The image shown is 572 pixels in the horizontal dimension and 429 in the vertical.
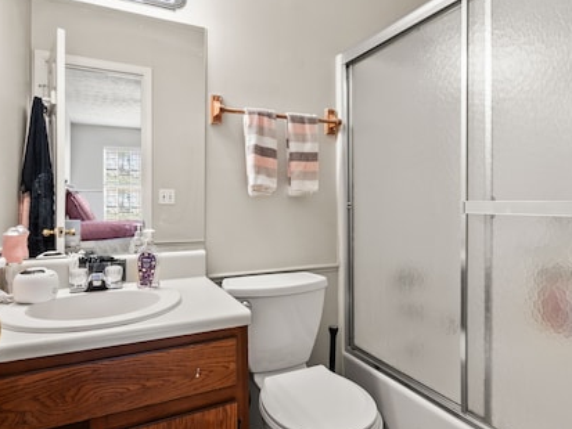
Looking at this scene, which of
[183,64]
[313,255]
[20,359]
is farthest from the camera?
[313,255]

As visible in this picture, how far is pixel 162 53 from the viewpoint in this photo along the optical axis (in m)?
1.60

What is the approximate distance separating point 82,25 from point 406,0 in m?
1.73

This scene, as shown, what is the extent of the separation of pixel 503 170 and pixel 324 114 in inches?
38.6

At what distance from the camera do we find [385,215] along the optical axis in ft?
5.62

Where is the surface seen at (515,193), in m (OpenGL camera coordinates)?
(0.70, 0.07, -1.16)

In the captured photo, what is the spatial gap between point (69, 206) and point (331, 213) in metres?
1.18

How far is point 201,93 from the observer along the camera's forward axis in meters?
1.66

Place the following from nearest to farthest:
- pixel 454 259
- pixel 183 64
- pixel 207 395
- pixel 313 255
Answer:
pixel 207 395, pixel 454 259, pixel 183 64, pixel 313 255

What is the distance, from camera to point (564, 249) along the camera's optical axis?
1.04 metres

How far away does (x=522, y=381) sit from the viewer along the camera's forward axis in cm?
115

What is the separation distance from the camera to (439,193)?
1414 millimetres

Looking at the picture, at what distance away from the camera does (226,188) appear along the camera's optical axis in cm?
174

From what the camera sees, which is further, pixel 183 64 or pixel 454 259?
pixel 183 64

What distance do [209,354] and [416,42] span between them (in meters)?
1.39

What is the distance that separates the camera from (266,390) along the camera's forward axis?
4.78 feet

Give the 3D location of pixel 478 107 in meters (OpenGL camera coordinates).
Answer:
(0.64, 0.36, -1.25)

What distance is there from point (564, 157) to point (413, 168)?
570mm

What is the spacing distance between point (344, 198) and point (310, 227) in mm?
232

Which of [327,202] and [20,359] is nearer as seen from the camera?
[20,359]

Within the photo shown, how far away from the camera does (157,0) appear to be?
5.17 feet

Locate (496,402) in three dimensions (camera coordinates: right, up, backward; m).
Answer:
(0.67, -0.60, -1.22)

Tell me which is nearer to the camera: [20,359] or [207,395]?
[20,359]
